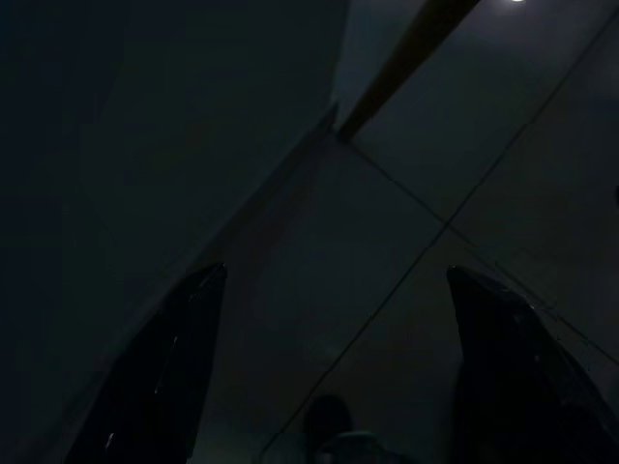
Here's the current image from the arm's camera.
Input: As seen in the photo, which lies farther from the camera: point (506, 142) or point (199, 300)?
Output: point (506, 142)
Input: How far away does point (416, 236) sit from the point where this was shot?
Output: 67.2 cm
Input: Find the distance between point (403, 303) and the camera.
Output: 65.5 cm
